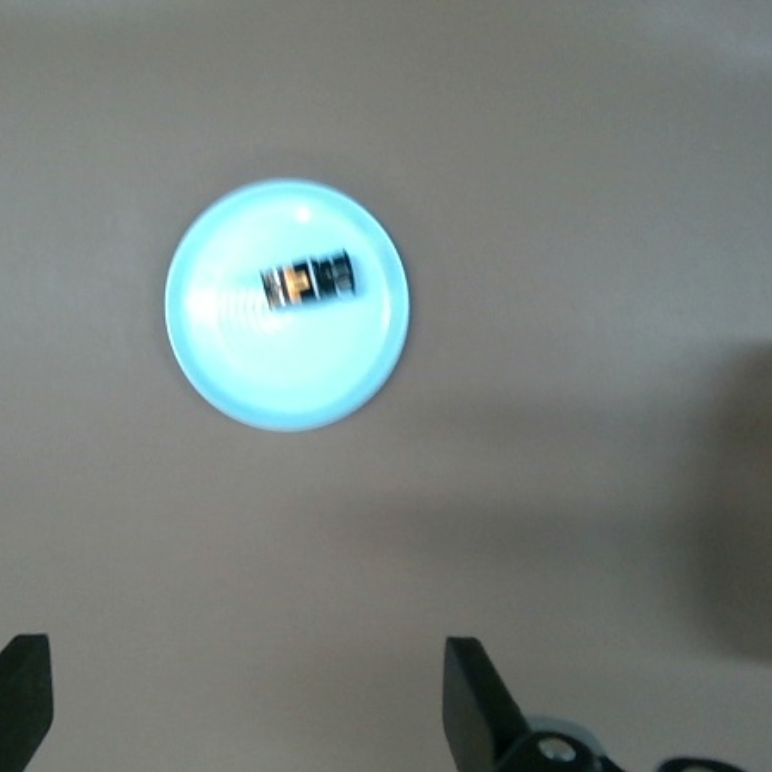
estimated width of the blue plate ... 18.5 centimeters
